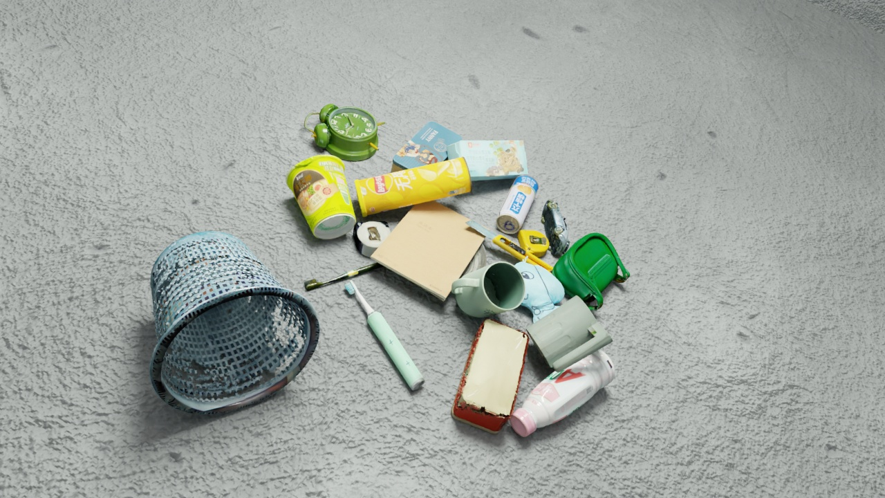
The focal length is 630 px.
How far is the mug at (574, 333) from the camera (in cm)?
104.0
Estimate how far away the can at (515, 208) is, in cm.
128.3
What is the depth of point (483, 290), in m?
1.028
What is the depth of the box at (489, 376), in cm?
100.4
